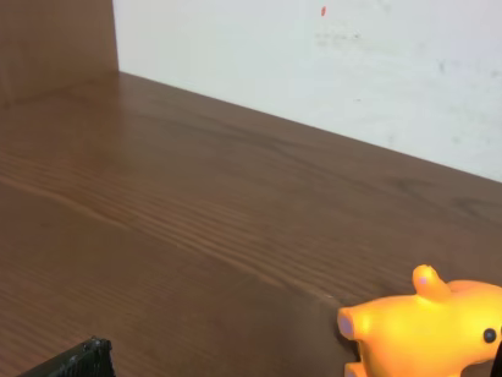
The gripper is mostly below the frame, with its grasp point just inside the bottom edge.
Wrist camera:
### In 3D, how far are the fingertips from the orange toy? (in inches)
6.9

